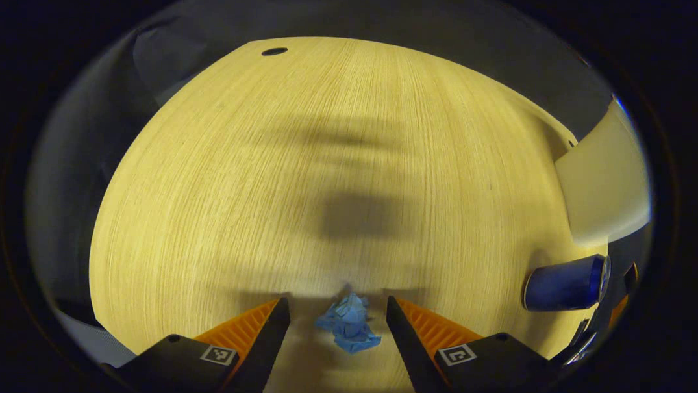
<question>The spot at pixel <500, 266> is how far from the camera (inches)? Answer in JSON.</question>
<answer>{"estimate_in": 6.6}</answer>
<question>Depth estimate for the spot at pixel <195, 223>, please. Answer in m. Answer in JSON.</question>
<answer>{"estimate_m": 0.165}</answer>
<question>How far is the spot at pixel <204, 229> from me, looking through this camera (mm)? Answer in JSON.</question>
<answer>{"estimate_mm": 164}</answer>
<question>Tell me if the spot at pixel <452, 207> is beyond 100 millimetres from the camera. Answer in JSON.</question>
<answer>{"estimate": true}</answer>
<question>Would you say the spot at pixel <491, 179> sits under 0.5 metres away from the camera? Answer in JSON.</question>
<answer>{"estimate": true}</answer>
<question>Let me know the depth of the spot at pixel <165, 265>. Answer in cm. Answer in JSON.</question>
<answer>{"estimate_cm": 14.2}</answer>
